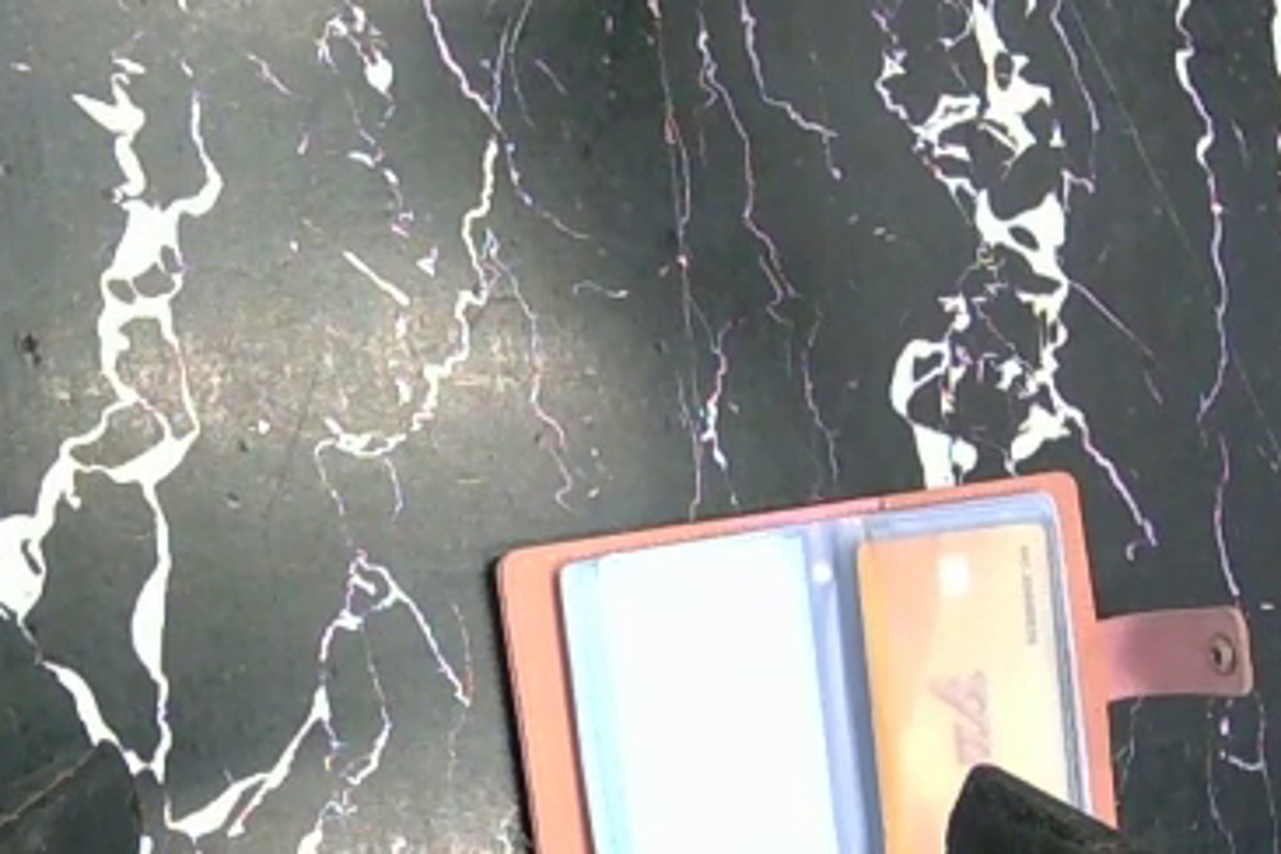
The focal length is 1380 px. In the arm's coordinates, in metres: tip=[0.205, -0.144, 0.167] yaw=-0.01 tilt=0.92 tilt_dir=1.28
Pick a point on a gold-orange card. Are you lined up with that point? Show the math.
Gold-orange card: at (964, 607)
Where the gripper would land if lowered straight down: (302, 707)
Error right in the image ≈ 0.161 m
Error up in the image ≈ 0.023 m
Image right, in the arm's axes = (cos(yaw), sin(yaw)) = (cos(-0.01), sin(-0.01)) = (1.000, -0.010)
Image up, in the arm's axes = (-sin(yaw), cos(yaw)) = (0.010, 1.000)
Move = error right * image right + error up * image up = 0.161 * (1.000, -0.010) + 0.023 * (0.010, 1.000) = (0.161, 0.021) m
New position = tip + move = (0.205, -0.144) + (0.161, 0.021) = (0.366, -0.123) m
Length of the move = sqrt(0.161^2 + 0.021^2) = 0.162 m
Lined up (within 0.02 m)? 0.162 >= 0.02, so no
